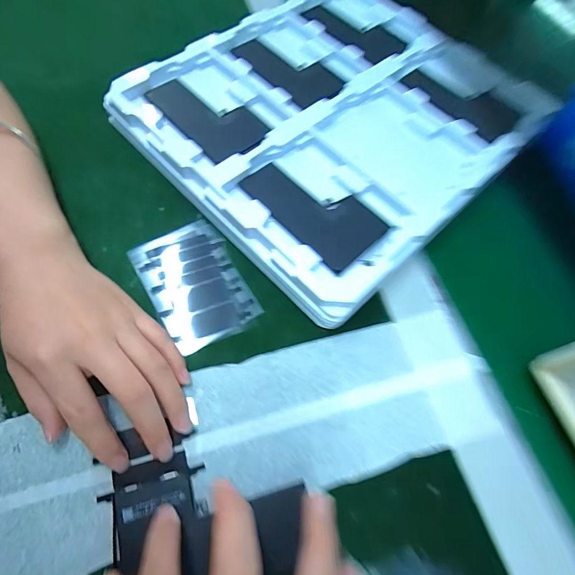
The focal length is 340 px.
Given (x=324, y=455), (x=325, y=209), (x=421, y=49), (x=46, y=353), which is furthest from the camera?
(x=421, y=49)

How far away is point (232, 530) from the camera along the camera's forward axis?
146 mm

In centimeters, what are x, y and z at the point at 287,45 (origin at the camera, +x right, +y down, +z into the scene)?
(-0.1, -25.4, 36.4)

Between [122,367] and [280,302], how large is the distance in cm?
12.0

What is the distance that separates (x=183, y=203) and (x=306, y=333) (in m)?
0.149

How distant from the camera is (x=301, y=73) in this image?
1.173 ft

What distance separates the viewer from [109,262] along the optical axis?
25.4 centimetres

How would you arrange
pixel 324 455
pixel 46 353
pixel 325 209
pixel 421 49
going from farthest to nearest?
pixel 421 49
pixel 325 209
pixel 324 455
pixel 46 353

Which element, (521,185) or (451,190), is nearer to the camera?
(451,190)

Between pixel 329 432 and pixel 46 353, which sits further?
pixel 329 432

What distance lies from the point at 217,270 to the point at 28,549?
19.9 cm

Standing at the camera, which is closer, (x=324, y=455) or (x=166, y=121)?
(x=324, y=455)

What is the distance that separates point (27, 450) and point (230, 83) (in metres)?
0.330

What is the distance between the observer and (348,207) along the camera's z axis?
0.277m

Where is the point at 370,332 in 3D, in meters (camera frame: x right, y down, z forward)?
(0.061, 0.033, 0.261)

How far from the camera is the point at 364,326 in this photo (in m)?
0.266

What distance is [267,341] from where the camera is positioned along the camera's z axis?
247mm

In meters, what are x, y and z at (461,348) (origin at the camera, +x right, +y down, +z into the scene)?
(0.127, 0.045, 0.264)

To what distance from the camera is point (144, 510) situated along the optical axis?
0.191 metres

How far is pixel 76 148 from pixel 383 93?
0.952ft

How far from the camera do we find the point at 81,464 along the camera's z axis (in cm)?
19.8

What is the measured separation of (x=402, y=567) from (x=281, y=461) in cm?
8.7

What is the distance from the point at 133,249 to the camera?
26.1 centimetres
